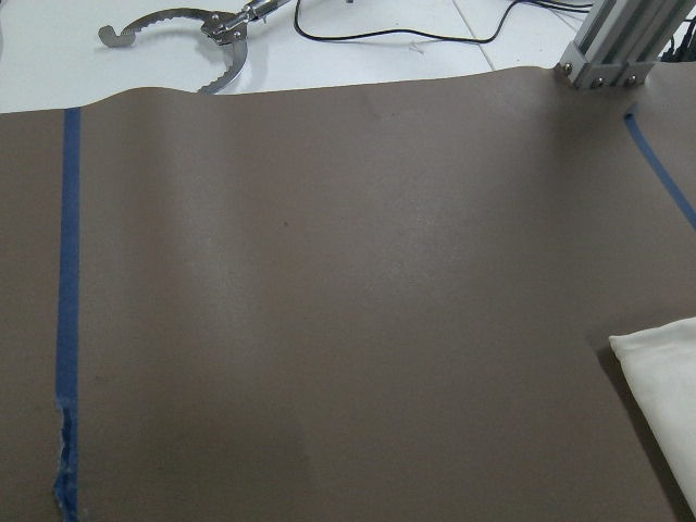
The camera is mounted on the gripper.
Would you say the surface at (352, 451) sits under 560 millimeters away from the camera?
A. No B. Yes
B

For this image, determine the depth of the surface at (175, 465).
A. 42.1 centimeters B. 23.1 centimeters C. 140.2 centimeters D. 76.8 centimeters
B

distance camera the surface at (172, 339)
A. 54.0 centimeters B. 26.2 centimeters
B

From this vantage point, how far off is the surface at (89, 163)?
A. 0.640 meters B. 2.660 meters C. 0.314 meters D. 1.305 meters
C

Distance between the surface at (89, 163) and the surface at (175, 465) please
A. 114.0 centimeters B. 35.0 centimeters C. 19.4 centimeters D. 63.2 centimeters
C

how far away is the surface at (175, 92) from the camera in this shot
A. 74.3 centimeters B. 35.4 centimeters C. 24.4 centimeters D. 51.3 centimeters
B

